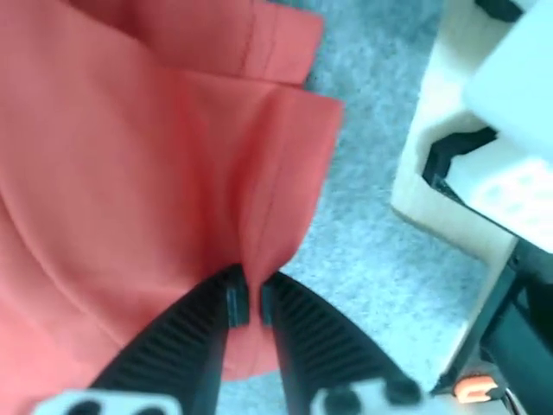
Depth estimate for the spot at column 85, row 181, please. 11.1 cm.
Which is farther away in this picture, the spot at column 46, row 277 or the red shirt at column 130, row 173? The spot at column 46, row 277.
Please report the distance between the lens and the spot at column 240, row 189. 11.7 cm.
